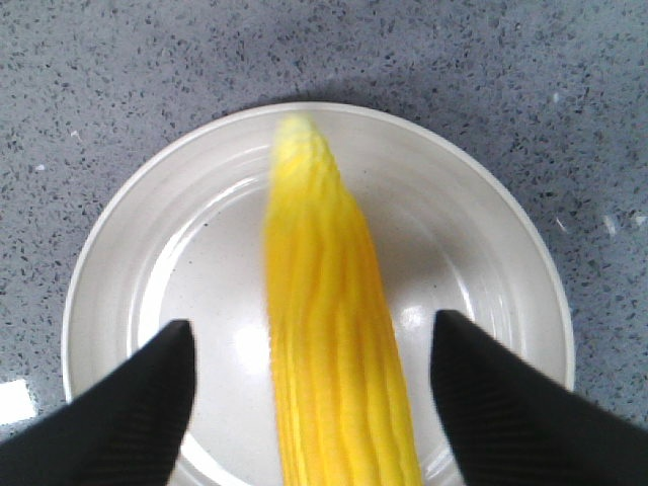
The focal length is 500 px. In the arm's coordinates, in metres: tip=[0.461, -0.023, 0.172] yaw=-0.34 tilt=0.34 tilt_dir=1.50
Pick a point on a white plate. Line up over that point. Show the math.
White plate: at (172, 250)
Spot straight below the gripper: (321, 308)
Offset right in the image ≈ -0.064 m
Offset up in the image ≈ 0.013 m
Image right, in the arm's axes = (cos(yaw), sin(yaw)) = (cos(-0.34), sin(-0.34)) = (0.943, -0.333)
Image up, in the arm's axes = (-sin(yaw), cos(yaw)) = (0.333, 0.943)
Move = offset right × image right + offset up × image up = -0.064 × (0.943, -0.333) + 0.013 × (0.333, 0.943) = (-0.056, 0.034) m
Goal = tip + move = (0.461, -0.023) + (-0.056, 0.034) = (0.405, 0.011) m
Length of the move = √((-0.056)² + 0.034²) = 0.066 m
Lined up to begin with (within 0.02 m)? 0.066 ≥ 0.02, so no
